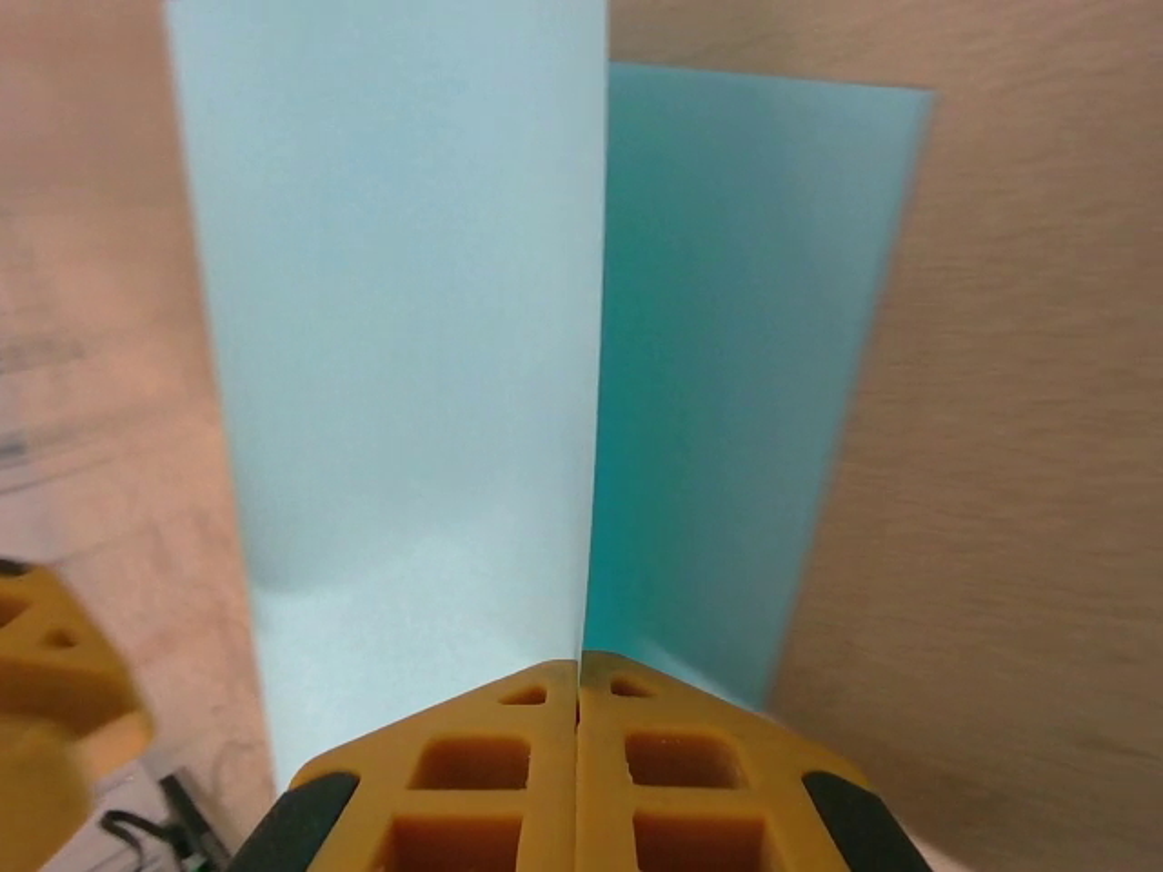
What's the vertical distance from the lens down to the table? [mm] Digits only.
67
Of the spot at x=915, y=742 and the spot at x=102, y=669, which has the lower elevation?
spot at x=915, y=742
